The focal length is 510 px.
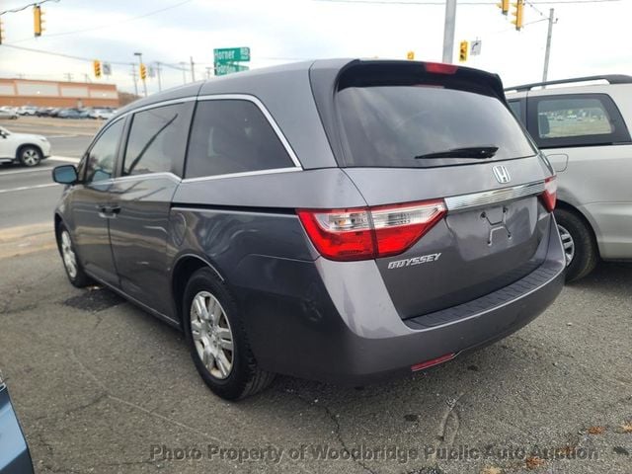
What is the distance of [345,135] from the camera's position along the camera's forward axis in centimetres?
225

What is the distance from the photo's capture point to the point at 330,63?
243cm

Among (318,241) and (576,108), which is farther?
(576,108)

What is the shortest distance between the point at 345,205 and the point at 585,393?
6.24 feet

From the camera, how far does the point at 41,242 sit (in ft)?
24.0

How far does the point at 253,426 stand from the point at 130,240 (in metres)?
1.63

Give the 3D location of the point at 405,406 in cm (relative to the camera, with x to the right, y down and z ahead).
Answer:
(49, 93, 279)

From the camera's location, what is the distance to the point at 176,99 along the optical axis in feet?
10.8

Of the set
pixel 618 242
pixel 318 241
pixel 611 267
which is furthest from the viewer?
pixel 611 267

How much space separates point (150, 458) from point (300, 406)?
821 millimetres

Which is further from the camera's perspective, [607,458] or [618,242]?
[618,242]

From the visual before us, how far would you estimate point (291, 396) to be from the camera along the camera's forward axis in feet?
9.61

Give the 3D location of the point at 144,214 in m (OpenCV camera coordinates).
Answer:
(-1.12, -0.14, 3.30)

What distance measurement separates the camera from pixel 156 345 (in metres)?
3.69

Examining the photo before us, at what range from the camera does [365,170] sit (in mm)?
2178

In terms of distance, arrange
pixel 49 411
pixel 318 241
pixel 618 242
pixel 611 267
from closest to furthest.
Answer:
pixel 318 241 → pixel 49 411 → pixel 618 242 → pixel 611 267

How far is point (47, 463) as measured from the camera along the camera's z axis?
95.3 inches

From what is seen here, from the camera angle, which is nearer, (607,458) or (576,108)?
(607,458)

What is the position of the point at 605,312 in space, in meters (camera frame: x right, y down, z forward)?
(2.30, 0.60, 4.01)

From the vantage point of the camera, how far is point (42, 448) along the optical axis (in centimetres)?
253

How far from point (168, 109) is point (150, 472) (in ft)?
7.16

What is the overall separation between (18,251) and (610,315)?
6890 millimetres

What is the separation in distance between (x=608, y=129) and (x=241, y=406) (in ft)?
12.3
